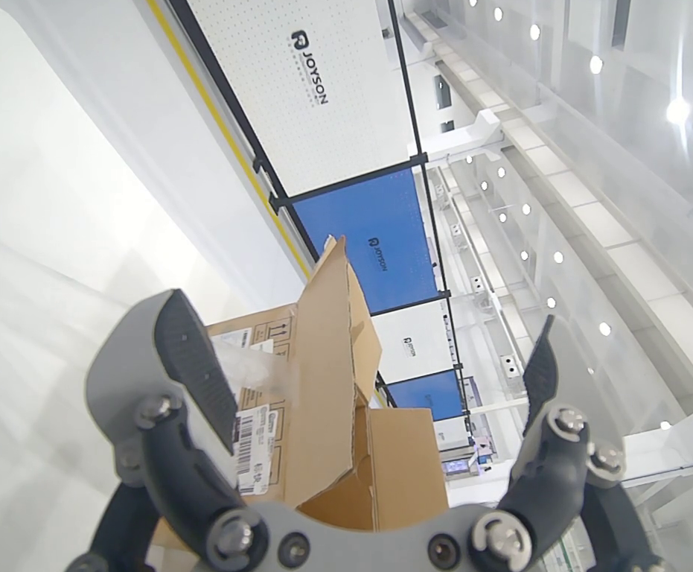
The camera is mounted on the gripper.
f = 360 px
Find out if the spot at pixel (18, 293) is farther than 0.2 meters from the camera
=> yes
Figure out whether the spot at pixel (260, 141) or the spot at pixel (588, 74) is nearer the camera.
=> spot at pixel (260, 141)
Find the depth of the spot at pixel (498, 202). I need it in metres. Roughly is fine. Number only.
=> 7.4
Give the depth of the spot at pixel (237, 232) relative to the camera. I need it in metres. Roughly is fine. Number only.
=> 2.1
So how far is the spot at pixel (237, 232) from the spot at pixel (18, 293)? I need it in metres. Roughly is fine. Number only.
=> 1.9
